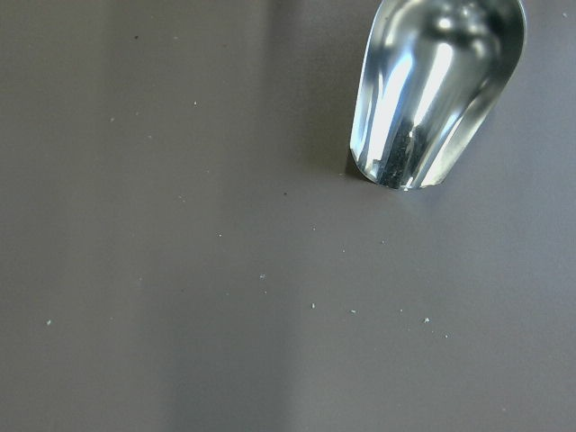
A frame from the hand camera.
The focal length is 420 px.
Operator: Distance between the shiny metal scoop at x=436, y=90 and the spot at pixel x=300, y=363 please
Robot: The straight-line distance between the shiny metal scoop at x=436, y=90 and the spot at pixel x=300, y=363 is 21.3 centimeters.
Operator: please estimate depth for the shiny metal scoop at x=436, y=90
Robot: Looking through the camera, the shiny metal scoop at x=436, y=90 is about 28.3 centimeters away.
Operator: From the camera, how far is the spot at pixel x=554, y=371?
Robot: The camera is separated from the spot at pixel x=554, y=371 by 29.0 centimeters.
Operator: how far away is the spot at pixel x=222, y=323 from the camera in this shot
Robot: In camera coordinates, the spot at pixel x=222, y=323 has a depth of 30.4 centimeters.
